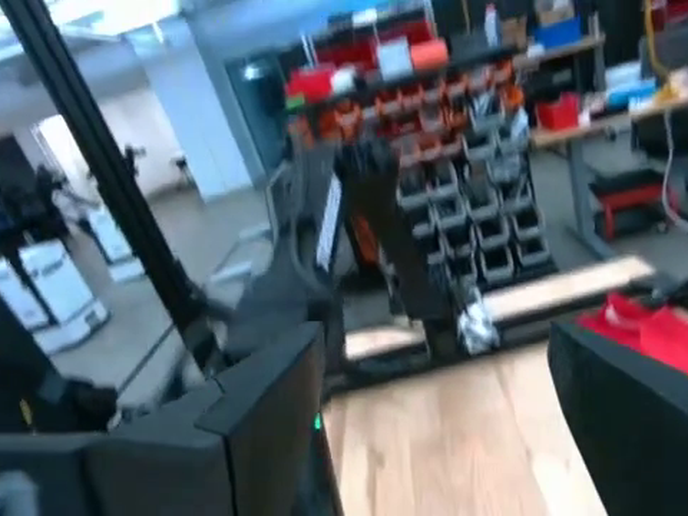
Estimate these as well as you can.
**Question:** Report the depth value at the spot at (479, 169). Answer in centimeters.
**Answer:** Its depth is about 220.0 centimeters.

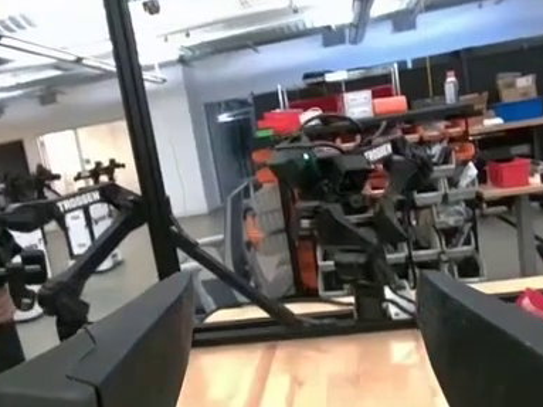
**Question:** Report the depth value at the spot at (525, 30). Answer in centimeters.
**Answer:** Its depth is about 475.5 centimeters.

